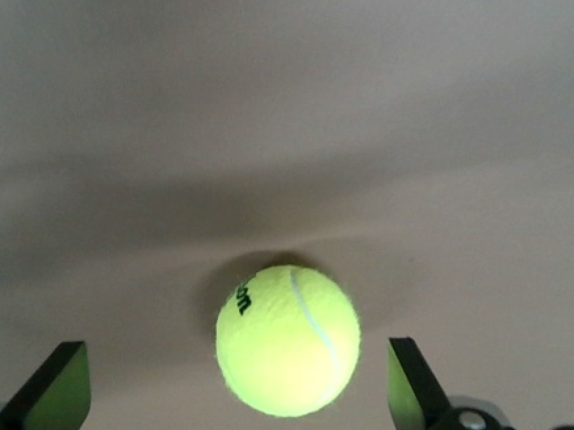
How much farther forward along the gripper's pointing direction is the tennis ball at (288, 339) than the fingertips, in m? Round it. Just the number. 0.04
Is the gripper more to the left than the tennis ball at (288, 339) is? Yes
